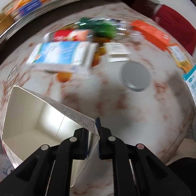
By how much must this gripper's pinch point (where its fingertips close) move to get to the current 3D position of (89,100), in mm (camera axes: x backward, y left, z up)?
(-88, 10, 30)

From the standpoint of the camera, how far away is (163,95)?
0.221m

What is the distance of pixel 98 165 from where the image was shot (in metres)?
0.174

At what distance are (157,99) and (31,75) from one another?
38.6 cm

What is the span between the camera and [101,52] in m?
0.258

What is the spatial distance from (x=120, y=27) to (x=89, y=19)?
4.18 inches

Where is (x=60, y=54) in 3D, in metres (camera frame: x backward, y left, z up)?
(-0.207, 0.095, 0.114)

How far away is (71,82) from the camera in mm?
231

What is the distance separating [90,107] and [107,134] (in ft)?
0.433

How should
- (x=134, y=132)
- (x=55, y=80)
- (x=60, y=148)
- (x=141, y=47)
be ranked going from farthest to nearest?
(x=141, y=47)
(x=55, y=80)
(x=134, y=132)
(x=60, y=148)

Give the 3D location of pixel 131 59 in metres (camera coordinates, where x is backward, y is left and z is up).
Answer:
(-0.253, -0.103, 0.115)

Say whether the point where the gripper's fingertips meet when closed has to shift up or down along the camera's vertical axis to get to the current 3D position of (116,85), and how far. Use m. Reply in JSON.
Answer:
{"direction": "up", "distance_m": 0.065}

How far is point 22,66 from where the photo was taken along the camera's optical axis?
251 mm

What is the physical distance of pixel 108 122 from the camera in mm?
204

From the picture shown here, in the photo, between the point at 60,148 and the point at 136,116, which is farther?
the point at 136,116

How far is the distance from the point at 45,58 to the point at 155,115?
330 mm

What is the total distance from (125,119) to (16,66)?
43.6cm

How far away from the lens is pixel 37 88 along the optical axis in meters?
0.225

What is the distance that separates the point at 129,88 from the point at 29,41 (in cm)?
47.8

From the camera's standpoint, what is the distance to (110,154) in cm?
6.3

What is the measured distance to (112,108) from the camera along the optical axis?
213 mm

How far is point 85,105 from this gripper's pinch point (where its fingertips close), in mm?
89

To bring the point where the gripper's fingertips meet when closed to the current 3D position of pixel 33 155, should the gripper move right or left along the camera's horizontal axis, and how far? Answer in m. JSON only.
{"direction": "left", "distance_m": 0.036}

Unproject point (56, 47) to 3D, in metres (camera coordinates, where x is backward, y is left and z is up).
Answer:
(-0.214, 0.115, 0.143)

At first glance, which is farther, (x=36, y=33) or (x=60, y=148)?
(x=36, y=33)

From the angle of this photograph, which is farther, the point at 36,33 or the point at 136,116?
the point at 36,33

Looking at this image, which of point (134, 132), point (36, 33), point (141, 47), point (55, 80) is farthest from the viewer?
point (36, 33)
